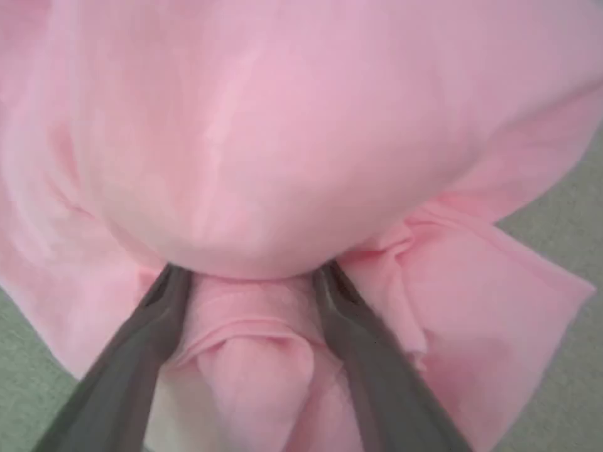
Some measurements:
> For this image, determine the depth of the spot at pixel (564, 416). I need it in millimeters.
The camera is 143 mm from the spot at pixel (564, 416).
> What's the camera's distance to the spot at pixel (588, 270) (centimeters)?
16.4 cm from the camera.
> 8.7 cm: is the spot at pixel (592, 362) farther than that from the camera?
Yes.
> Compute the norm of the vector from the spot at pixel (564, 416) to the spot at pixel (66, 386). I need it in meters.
Straight line: 0.201 m.
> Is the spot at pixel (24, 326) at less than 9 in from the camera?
Yes.
